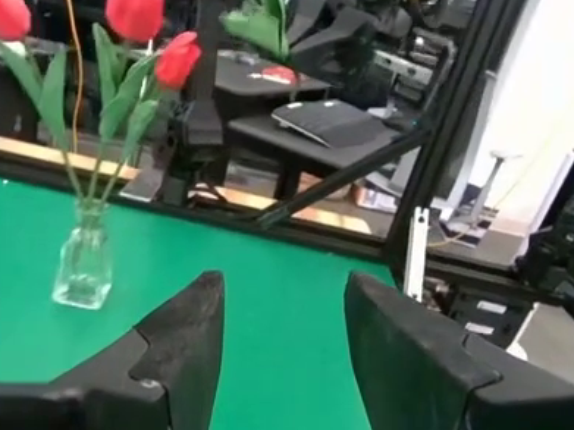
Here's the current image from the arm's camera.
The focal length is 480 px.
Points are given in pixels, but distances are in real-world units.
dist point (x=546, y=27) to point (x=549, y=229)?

about 276.5 cm

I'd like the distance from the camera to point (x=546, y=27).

about 301.3 cm

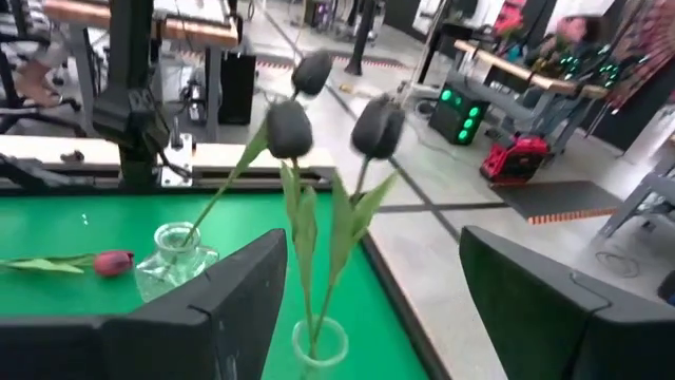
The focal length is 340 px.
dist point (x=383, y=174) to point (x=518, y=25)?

about 202.9 cm

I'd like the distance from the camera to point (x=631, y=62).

about 313.4 cm

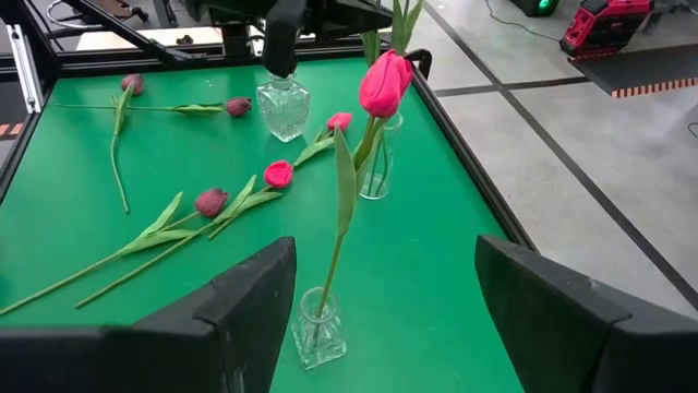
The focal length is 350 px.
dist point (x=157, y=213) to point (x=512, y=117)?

about 208.3 cm

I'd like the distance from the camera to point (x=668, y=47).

about 279.9 cm

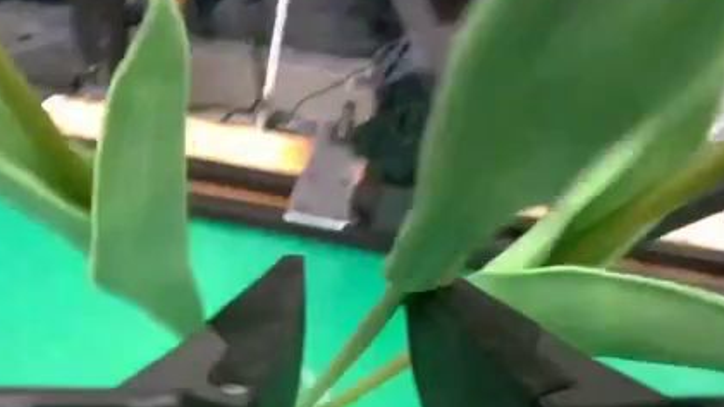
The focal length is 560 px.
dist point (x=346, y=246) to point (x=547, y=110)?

about 39.3 cm

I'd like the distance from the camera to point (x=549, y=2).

about 6.7 cm

